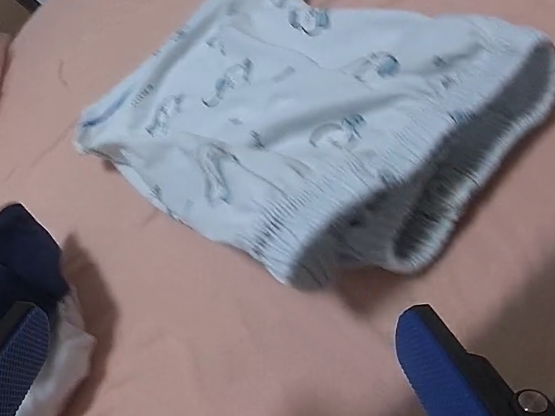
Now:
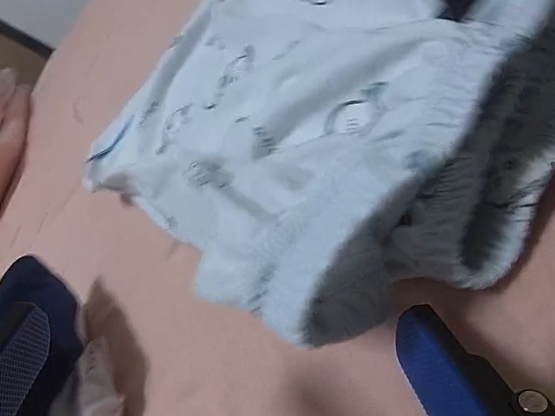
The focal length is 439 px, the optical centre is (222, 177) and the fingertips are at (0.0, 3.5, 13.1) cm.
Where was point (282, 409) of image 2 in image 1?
[242, 357]
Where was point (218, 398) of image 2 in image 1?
[184, 345]
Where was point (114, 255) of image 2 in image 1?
[91, 212]
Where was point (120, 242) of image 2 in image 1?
[98, 201]
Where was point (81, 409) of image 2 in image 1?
[60, 343]
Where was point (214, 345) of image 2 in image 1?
[185, 300]
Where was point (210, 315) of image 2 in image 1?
[184, 275]
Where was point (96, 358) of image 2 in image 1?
[69, 303]
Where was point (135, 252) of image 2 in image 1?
[114, 213]
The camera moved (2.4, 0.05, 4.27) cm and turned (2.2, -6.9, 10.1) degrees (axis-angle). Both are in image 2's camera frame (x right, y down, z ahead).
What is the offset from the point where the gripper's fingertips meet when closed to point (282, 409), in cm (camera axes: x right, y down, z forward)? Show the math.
Match in image 1: (242, 357)
Lens distortion: too large to triangulate
Estimated depth ≈ 14.7 cm
Right of the camera ≈ 2.3 cm
Down from the camera ≈ 8.7 cm
Offset = (right, down, depth) - fingertips = (2.3, 8.7, 14.7) - (0.0, 3.5, 13.1) = (2.3, 5.2, 1.6) cm
If I closed now, would that point be between the fingertips? no
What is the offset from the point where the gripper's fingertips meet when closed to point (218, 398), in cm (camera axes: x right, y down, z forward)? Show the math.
Match in image 1: (184, 345)
Lens distortion: large, but it mostly cancels out here
With the camera's turn undone = (184, 345) rotated by (-2.2, 6.9, -10.1) degrees = (269, 364)
Parallax in x = 269 - 218 = 51 px
Pixels from centre = 269 - 222 = 47 px
Depth = (focal length * move right - pixels from centre * move ahead) / parallax = (439 * 2.4 - 47 * 4.27) / 51 = (1053.6 - 200.69) / 51 = 852.91 / 51 = 16.7 cm
Right of the camera ≈ -0.2 cm
Down from the camera ≈ 9.3 cm
Offset = (right, down, depth) - fingertips = (-0.2, 9.3, 16.7) - (0.0, 3.5, 13.1) = (-0.2, 5.8, 3.6) cm
If I closed now, would that point be between the fingertips? no
